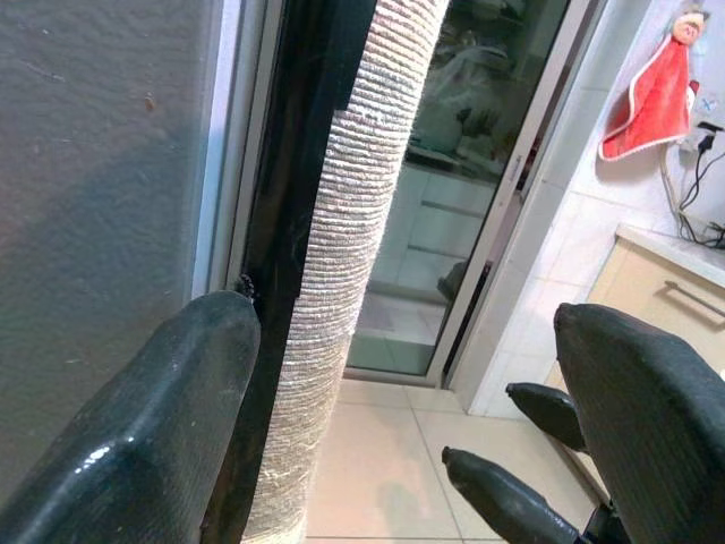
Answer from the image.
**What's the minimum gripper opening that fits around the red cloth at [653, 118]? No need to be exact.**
0.17 m

